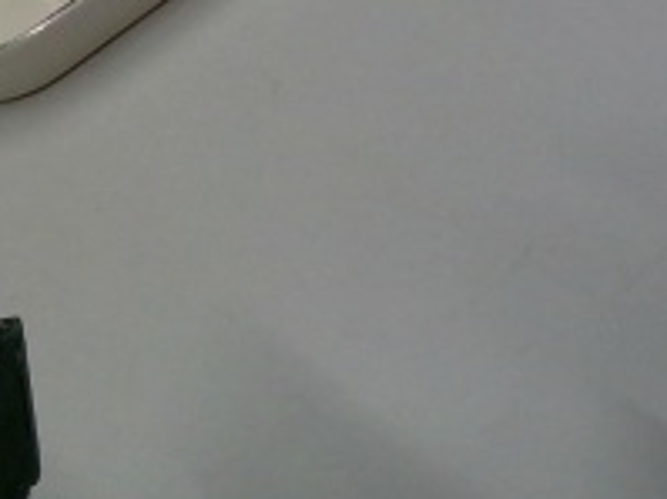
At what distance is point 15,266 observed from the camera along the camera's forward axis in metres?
0.160

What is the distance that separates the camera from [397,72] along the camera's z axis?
0.572 feet

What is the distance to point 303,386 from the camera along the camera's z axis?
0.419 feet

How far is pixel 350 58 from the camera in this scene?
181 mm

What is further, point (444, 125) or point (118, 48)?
point (118, 48)

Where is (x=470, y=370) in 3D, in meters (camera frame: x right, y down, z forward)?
(0.023, 0.021, 0.123)

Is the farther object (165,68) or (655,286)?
(165,68)

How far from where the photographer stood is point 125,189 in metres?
0.168

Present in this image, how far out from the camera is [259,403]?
127mm

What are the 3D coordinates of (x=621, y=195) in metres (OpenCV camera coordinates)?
(0.055, -0.010, 0.140)

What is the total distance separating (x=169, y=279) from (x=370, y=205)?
0.144ft

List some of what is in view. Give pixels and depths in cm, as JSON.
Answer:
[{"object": "tray", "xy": [62, 25], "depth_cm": 18.6}]

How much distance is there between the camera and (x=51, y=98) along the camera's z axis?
19.6 centimetres

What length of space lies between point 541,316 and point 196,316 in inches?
2.54

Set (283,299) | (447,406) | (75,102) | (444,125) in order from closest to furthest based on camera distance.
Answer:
(447,406), (283,299), (444,125), (75,102)

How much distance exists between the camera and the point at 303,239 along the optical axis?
0.149 meters

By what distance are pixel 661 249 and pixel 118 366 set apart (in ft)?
0.336
